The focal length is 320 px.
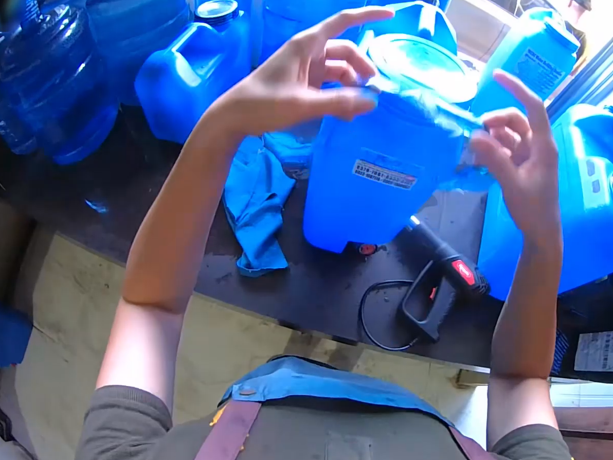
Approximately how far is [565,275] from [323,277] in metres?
0.472

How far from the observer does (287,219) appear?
0.656 metres

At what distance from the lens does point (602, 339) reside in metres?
0.469

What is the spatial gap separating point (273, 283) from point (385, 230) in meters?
0.233

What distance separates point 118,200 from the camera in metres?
0.946

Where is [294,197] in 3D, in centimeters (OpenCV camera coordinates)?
(-2.7, -6.9, 66.9)

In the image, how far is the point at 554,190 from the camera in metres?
0.203

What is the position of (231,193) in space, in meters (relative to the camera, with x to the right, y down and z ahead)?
(-0.160, -0.076, 0.653)

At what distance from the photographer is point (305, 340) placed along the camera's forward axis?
1380 millimetres

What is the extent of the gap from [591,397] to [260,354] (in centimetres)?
173.9

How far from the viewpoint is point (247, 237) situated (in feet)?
2.026

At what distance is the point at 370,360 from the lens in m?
1.367

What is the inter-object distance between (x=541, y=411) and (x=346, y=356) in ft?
3.939

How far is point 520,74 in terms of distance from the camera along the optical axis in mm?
634

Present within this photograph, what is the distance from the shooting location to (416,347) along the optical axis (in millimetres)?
558

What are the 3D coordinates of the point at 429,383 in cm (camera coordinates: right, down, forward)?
(57.3, 74.6, 132.2)
